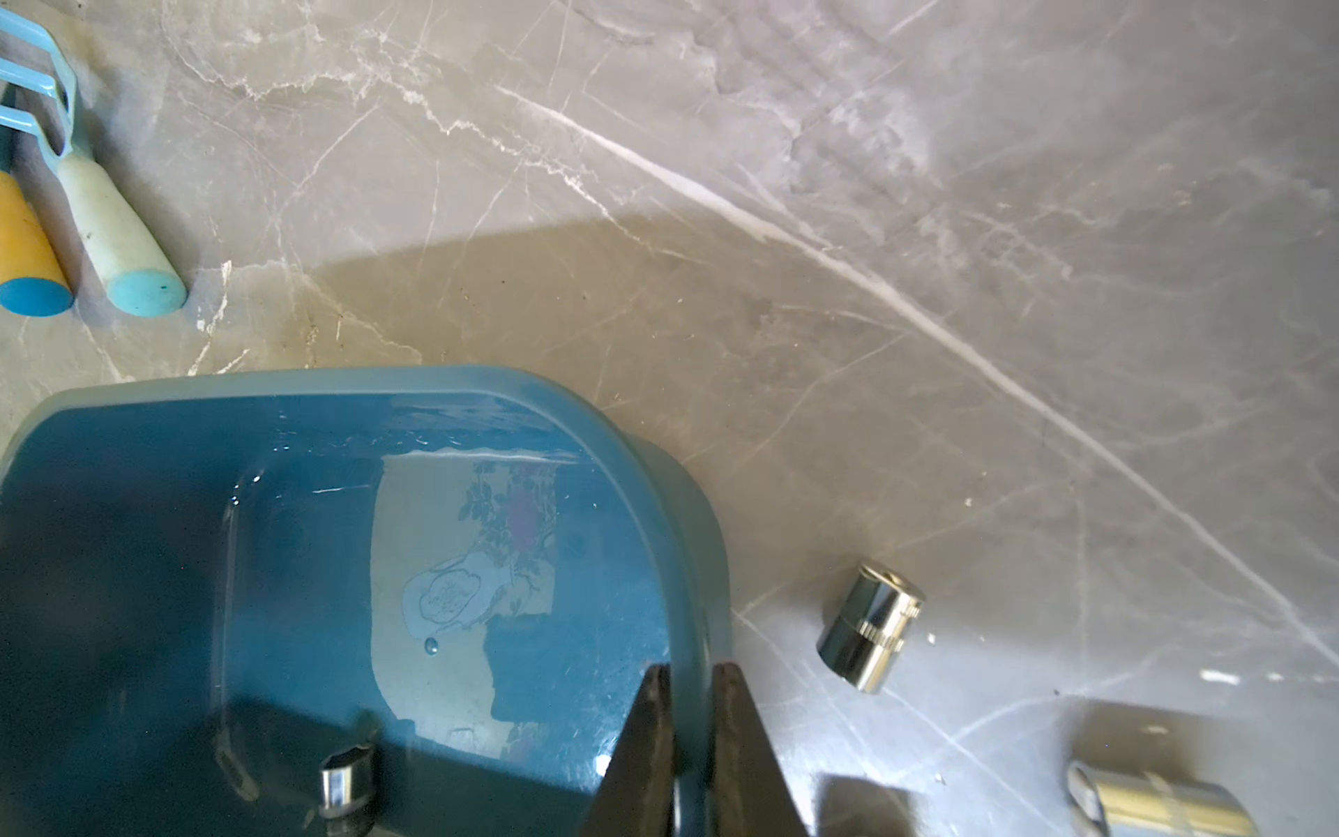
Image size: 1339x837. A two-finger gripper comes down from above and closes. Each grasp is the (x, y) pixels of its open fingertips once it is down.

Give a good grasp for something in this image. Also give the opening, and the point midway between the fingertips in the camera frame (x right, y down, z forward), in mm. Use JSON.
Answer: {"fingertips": [[795, 575], [941, 659]], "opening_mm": 40, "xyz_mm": [50, 48, 125]}

